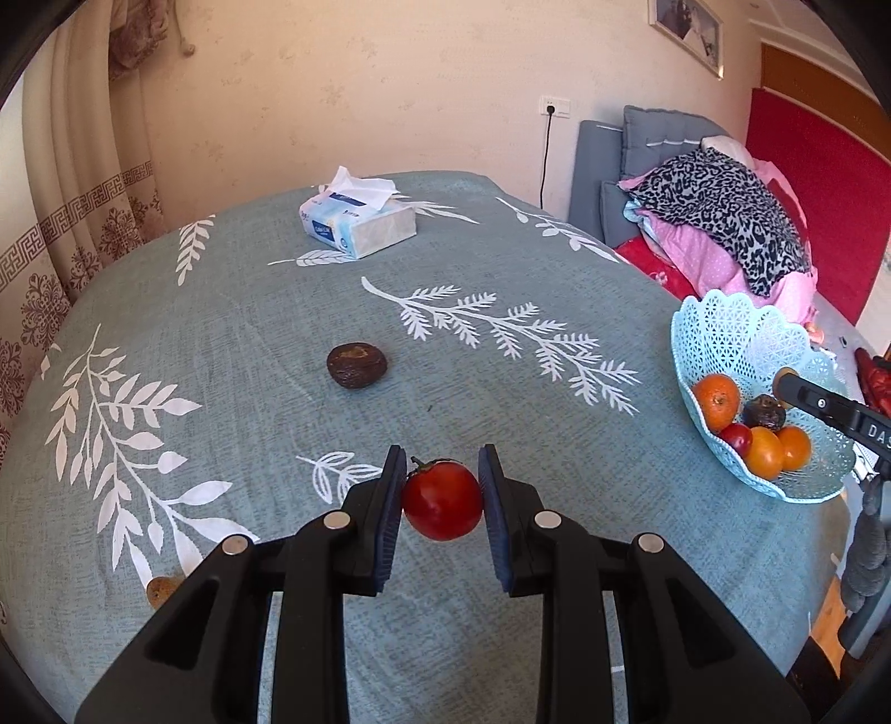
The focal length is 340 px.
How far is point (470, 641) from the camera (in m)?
0.123
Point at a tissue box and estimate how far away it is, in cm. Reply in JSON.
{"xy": [360, 223], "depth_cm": 33.3}
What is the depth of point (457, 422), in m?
0.219
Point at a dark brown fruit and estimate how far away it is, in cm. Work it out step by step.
Location: (357, 365)
Opposite edges: (329, 373), (385, 356)
Apparent size = √((385 − 329)² + (373 − 356)²) = 59 px
True size ≈ 4.0 cm
Distance from the camera = focal length × true size ÷ apparent size = 340 × 4.0 ÷ 59 = 23.1 cm
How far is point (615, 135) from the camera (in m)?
1.174
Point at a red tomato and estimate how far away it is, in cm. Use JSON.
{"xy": [443, 502], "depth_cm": 10.4}
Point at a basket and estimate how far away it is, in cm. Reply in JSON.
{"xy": [724, 329], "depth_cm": 24.7}
